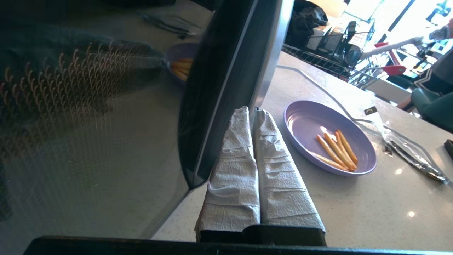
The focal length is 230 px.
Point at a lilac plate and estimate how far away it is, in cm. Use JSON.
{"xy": [311, 120], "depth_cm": 49.6}
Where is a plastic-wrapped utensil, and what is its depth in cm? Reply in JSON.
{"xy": [411, 152], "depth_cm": 52.3}
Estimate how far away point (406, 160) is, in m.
0.507
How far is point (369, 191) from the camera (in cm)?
40.1
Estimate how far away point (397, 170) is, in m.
0.470
